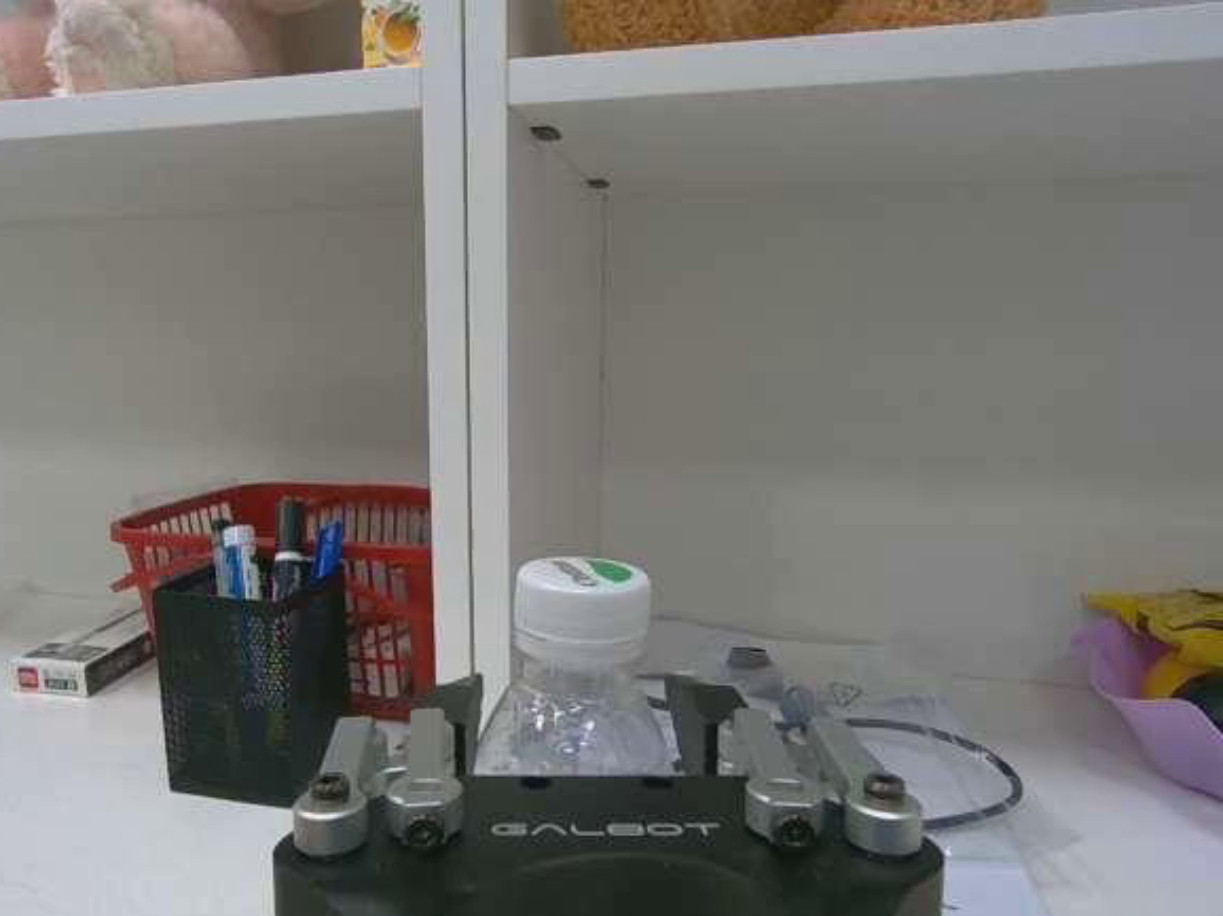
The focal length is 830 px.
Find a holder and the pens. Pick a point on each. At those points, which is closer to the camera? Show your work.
Holder: pixel (252, 686), depth ~ 40.3 cm
Pens: pixel (290, 536), depth ~ 45.9 cm
Depths: 40.3 < 45.9
Closer to the camera: holder
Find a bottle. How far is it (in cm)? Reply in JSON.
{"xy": [580, 690], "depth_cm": 20.1}
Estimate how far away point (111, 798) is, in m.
0.422
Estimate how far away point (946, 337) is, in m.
0.536
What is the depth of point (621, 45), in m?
0.341
